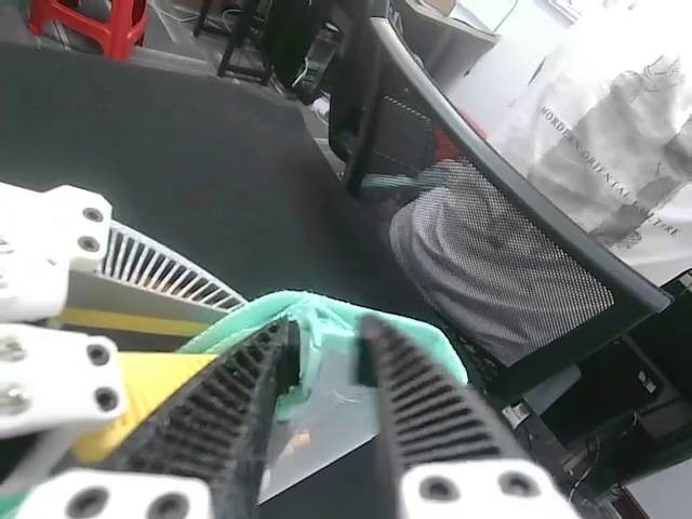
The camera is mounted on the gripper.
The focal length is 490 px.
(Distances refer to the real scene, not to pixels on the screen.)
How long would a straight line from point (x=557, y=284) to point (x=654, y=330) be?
79.3cm
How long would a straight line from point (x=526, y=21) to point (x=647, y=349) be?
113.4cm
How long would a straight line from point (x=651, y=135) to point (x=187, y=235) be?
54.1cm
